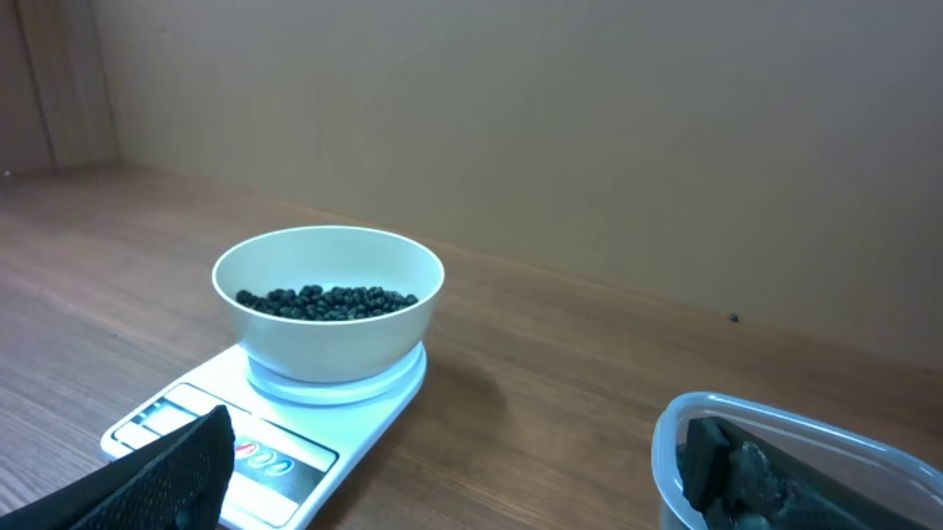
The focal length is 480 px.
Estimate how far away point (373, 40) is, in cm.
64.0
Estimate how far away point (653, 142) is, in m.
0.545
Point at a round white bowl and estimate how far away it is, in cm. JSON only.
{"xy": [332, 256], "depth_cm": 43.5}
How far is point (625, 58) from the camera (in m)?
0.527
